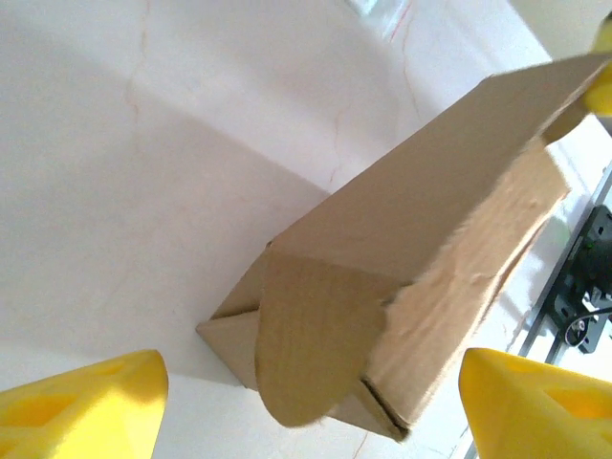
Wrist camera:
Q1. How far left/right, up/down and in/out from the fingertips is the brown paper box located at 347,322?
(1) right: 7 mm, down: 20 mm, back: 7 mm (2) right: 7 mm, up: 20 mm, back: 7 mm
A1. 2

